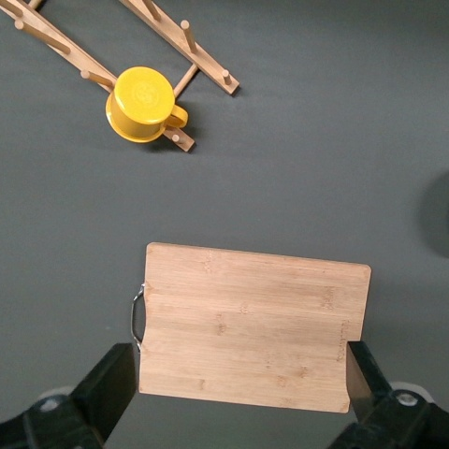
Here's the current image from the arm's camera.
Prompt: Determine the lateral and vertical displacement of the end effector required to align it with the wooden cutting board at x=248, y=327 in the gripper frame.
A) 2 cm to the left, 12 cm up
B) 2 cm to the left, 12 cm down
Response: B

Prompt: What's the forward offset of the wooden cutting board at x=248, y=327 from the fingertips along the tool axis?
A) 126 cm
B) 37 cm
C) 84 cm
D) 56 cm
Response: B

